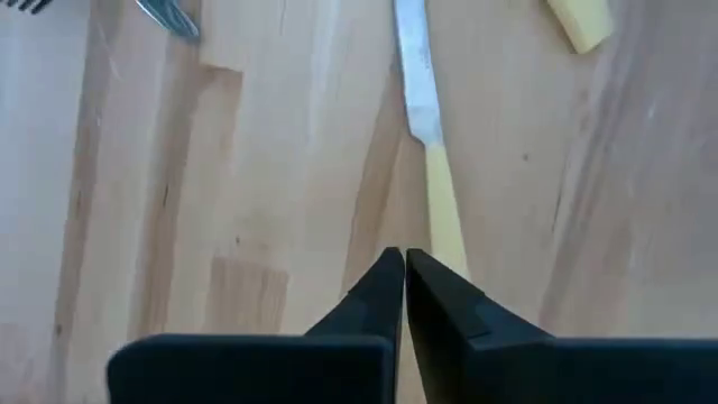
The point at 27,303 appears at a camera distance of twenty-two centimetres.
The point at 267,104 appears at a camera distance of twenty centimetres.
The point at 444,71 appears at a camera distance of nineteen centimetres.
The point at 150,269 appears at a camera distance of twenty-one centimetres.
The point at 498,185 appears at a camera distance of nineteen centimetres.
